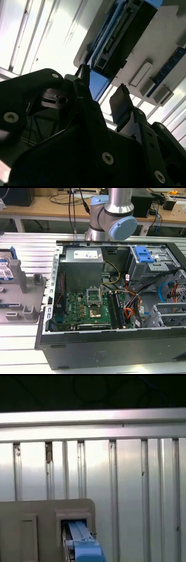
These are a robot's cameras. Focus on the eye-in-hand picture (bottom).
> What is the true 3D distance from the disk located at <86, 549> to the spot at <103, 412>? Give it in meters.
0.199
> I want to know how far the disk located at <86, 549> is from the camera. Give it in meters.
0.151
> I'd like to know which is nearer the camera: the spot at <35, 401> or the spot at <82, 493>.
spot at <82, 493>
